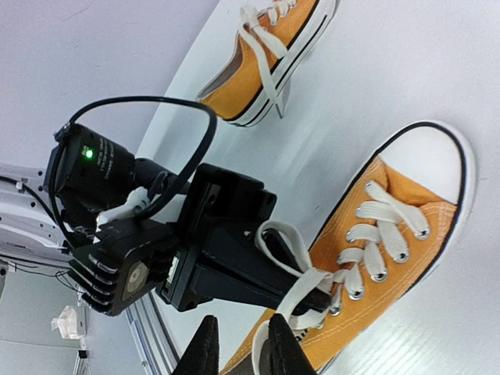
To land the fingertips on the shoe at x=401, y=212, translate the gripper 8.5cm to the right, 1.7cm up and 4.9cm forward.
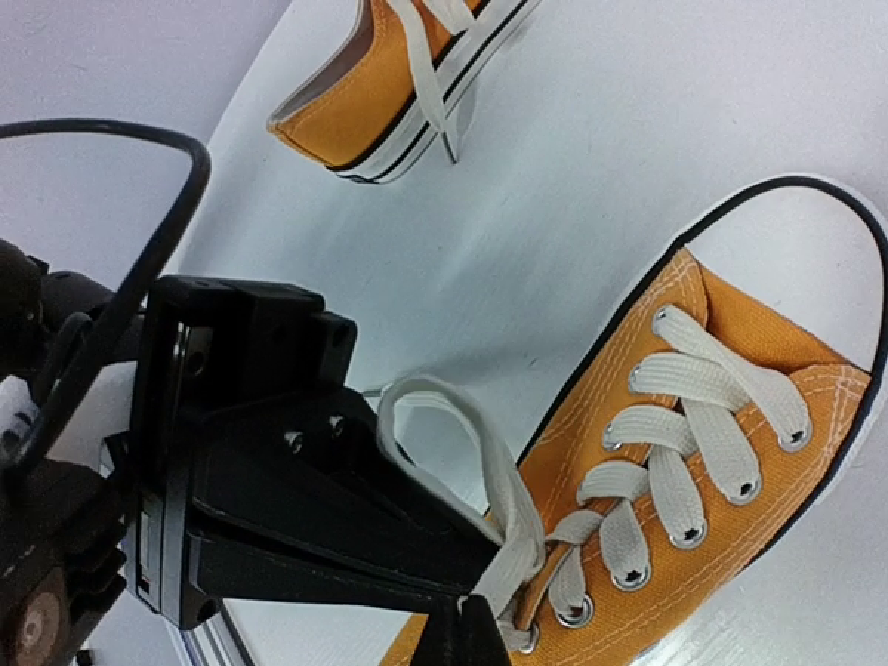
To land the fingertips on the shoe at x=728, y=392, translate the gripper 6.1cm to the right, 3.1cm up and 3.3cm forward.
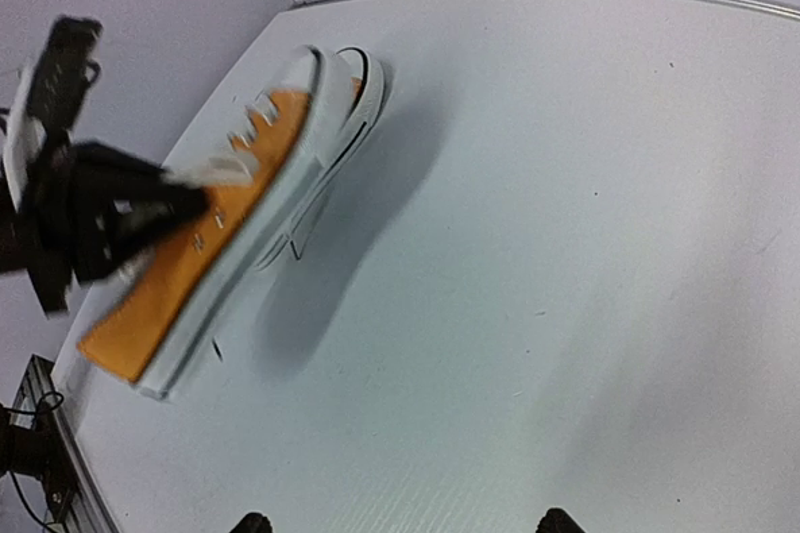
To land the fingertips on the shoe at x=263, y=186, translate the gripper 8.6cm to the left, 3.1cm up and 20.2cm forward.
